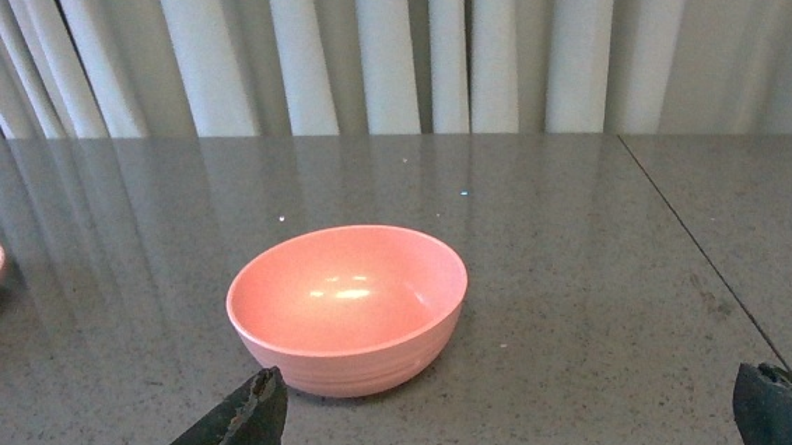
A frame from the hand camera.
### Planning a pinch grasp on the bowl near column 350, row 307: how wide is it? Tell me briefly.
The bowl near column 350, row 307 measures 0.120 metres across.

